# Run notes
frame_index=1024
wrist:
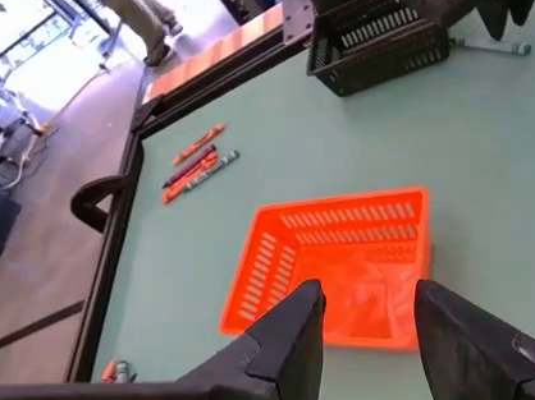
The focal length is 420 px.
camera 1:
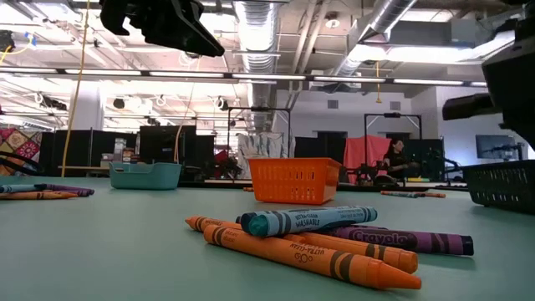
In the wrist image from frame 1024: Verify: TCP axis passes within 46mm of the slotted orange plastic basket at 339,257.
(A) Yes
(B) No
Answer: B
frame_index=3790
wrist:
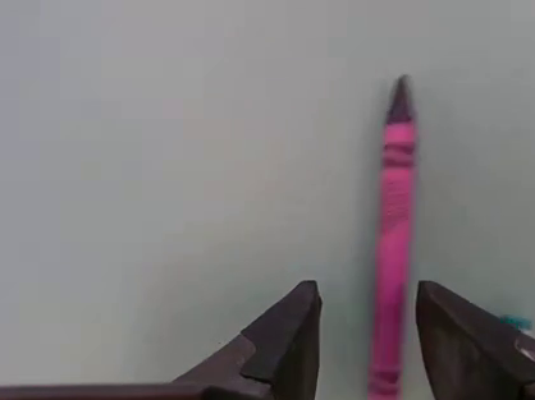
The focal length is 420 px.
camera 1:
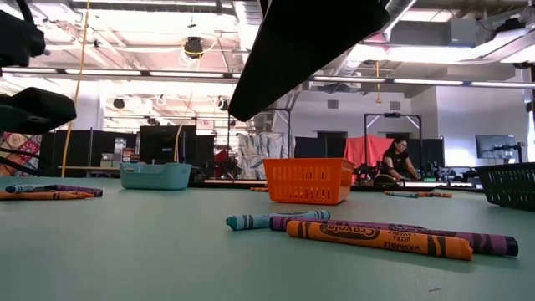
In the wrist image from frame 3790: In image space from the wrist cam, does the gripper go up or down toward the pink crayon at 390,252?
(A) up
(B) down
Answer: A
